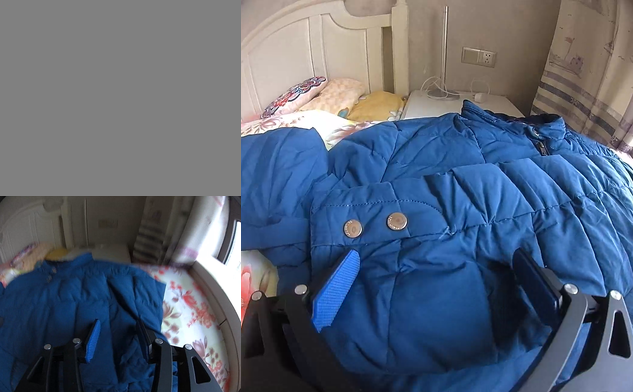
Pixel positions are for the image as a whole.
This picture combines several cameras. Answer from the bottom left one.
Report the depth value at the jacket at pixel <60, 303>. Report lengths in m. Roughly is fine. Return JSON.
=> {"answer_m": 0.15}
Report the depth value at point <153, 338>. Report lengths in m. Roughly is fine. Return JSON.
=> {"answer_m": 0.08}
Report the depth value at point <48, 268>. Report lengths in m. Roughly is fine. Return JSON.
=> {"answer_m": 0.25}
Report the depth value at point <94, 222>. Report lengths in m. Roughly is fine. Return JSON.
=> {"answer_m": 0.73}
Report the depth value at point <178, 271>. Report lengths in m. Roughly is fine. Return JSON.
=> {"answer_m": 0.30}
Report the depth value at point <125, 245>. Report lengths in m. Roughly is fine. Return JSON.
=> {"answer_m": 0.87}
